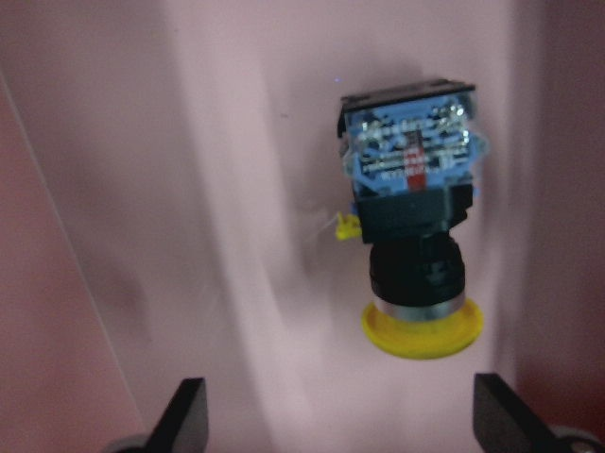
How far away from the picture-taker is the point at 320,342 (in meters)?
0.17

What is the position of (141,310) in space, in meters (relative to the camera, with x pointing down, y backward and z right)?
(0.032, -0.170, -0.063)

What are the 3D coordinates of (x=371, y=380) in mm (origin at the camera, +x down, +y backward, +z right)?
(63, -180, 28)

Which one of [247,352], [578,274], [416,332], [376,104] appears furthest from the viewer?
[247,352]

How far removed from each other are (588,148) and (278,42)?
0.331 feet

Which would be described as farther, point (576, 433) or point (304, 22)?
point (576, 433)

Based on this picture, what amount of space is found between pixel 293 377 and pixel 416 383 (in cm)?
5.0

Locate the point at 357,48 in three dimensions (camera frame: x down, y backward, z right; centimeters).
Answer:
(-5.2, -12.8, 1.6)

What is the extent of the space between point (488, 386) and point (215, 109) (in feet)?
0.40

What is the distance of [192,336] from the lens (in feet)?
0.57

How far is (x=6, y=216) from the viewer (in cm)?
13.6

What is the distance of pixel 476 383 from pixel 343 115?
9.7cm

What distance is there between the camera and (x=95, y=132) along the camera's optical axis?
5.56 inches

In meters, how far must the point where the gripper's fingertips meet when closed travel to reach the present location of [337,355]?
0.02

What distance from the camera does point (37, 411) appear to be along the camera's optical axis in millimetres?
142

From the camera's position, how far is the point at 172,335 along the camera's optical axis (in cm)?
17.4

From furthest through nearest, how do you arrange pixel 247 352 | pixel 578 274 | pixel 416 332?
pixel 247 352, pixel 578 274, pixel 416 332

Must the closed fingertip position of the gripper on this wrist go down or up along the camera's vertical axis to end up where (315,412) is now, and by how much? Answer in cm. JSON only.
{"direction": "down", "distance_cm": 2.2}

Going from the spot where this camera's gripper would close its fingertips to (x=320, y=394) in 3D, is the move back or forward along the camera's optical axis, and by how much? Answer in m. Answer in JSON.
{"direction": "forward", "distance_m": 0.024}

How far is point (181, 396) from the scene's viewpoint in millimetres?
131

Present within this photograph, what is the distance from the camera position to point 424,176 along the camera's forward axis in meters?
0.11

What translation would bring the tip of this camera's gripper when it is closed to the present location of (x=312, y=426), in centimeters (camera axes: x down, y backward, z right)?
(2.9, -3.1, -0.8)

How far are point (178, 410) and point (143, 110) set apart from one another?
9.1cm

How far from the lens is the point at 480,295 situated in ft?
0.53

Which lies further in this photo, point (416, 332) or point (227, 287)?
point (227, 287)

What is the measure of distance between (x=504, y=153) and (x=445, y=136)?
43mm

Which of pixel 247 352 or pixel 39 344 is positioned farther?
pixel 247 352
